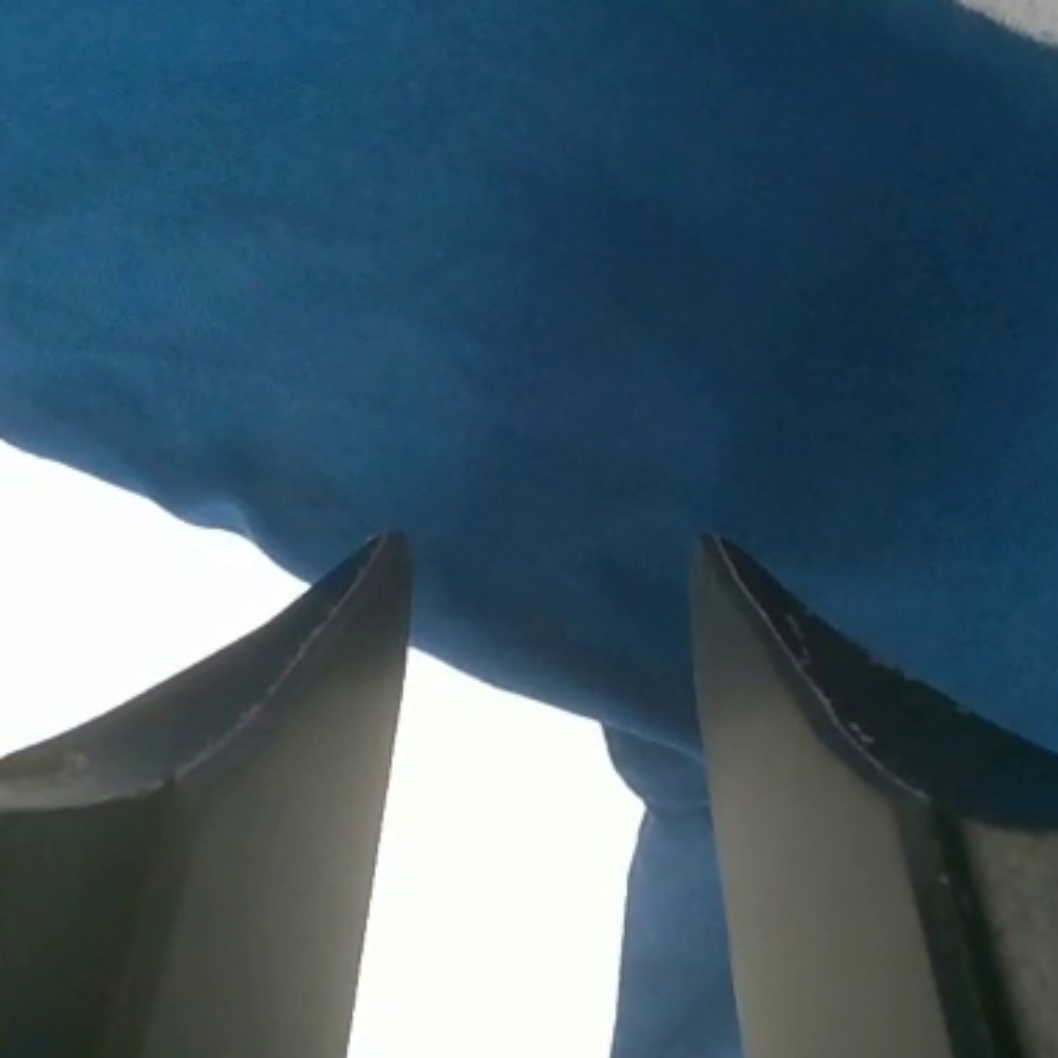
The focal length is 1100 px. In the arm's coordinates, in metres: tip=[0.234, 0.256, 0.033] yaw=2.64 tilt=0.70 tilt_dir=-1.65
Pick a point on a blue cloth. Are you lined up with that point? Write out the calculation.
Blue cloth: at (334, 172)
Where the gripper would land if lowered vertically: (586, 534)
Offset right in the picture: about -0.040 m
Offset up in the picture: about 0.054 m
Picture right, in the arm's axes = (cos(yaw), sin(yaw)) = (cos(2.64), sin(2.64)) = (-0.877, 0.481)
Picture up, in the arm's axes = (-sin(yaw), cos(yaw)) = (-0.481, -0.877)
Move = offset right * picture right + offset up * picture up = -0.040 * (-0.877, 0.481) + 0.054 * (-0.481, -0.877) = (0.009, -0.067) m
Target = tip + move = (0.234, 0.256) + (0.009, -0.067) = (0.243, 0.189) m
Distance to move = sqrt(0.009^2 + (-0.067)^2) = 0.068 m
Lined up (within 0.02 m)? 0.068 >= 0.02, so no
